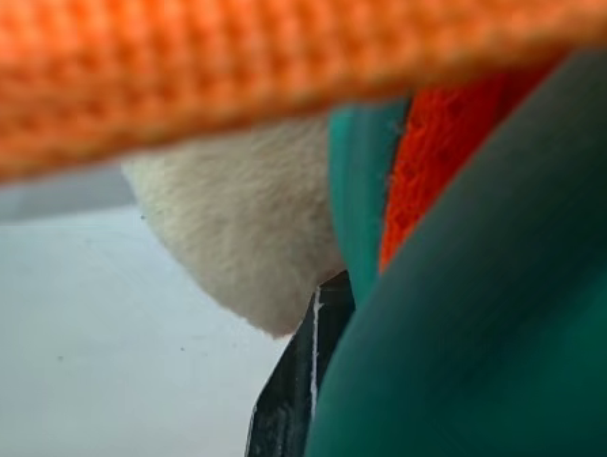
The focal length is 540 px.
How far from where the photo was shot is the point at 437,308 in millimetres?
62

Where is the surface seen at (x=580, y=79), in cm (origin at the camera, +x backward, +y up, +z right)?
(-5.3, 1.5, 2.8)

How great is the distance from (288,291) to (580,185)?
0.06 meters

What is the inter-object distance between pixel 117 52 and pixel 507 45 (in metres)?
0.03

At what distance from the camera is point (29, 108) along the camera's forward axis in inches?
1.86

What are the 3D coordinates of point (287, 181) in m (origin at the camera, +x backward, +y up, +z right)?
(-0.088, 0.008, -0.003)

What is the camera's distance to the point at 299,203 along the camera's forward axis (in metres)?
0.09

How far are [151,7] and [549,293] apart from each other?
0.160 feet

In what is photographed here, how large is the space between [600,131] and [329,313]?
0.04 meters

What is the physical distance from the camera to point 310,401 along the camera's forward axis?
0.07 m

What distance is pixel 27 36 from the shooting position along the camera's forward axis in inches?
1.78

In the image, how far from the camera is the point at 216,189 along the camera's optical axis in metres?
0.09

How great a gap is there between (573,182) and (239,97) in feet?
0.12

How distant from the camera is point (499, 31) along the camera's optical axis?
0.156ft

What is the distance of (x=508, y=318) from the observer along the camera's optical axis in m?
0.06

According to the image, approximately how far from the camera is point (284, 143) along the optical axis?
0.09 meters

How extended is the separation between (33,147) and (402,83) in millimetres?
33

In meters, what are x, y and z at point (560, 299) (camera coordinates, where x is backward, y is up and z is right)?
(-0.058, -0.008, 0.028)
